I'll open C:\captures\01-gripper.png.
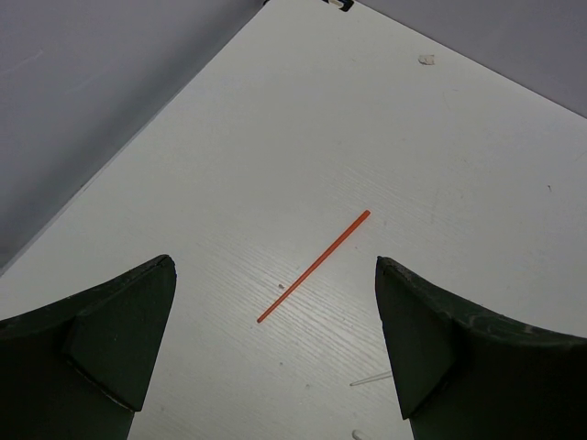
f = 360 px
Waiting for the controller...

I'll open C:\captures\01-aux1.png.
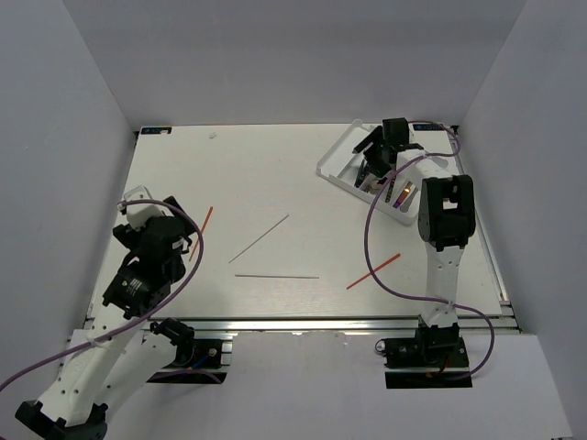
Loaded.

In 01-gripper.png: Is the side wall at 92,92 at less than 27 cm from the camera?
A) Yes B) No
B
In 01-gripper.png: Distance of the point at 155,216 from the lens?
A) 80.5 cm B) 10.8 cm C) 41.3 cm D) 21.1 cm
C
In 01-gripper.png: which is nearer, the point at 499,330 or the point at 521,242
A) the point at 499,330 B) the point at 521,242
A
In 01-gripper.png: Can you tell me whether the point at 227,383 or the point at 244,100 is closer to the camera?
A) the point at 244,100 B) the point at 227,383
B
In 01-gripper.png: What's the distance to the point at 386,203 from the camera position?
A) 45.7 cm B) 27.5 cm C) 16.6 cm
A
